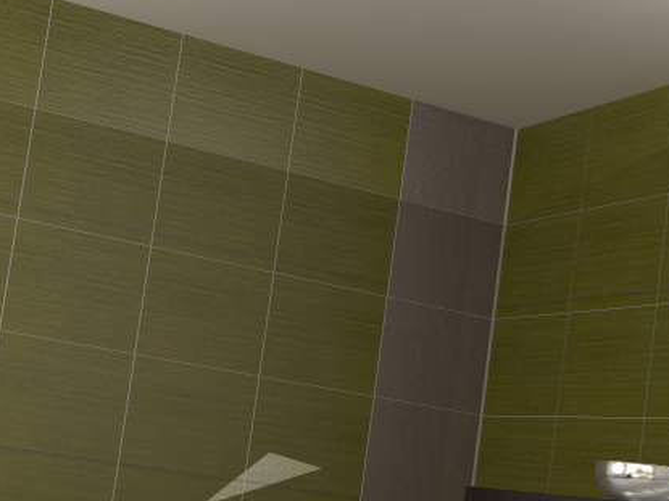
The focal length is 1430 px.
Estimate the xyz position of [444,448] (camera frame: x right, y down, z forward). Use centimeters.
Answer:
(46, 83, 594)

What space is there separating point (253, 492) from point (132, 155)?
138 cm

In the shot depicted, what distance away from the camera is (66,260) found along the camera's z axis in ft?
17.3

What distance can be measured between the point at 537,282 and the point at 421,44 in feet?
3.86

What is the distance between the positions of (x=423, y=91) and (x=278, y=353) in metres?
1.23

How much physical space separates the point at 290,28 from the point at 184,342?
125 centimetres

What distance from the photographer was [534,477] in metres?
5.63

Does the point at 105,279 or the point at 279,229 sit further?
the point at 279,229

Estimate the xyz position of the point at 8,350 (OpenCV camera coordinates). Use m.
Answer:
(-1.18, 0.36, 5.14)

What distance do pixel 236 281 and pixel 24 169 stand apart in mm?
923

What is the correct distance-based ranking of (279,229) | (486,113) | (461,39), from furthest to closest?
(486,113), (279,229), (461,39)

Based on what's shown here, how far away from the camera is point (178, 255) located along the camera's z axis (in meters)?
5.48

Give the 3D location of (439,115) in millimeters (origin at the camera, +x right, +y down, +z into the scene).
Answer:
(441, -568, 6087)

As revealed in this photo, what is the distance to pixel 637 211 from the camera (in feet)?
17.8

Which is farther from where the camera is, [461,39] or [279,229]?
[279,229]

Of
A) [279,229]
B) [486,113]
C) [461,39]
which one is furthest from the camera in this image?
[486,113]

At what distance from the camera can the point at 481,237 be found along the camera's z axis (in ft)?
20.1

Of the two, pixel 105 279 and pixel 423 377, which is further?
pixel 423 377

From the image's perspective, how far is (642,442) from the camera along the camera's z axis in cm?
511

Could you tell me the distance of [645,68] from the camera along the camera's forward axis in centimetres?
526

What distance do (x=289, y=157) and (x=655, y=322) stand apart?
1583 millimetres

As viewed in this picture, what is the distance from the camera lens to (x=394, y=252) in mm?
5921

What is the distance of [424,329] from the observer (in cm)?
596
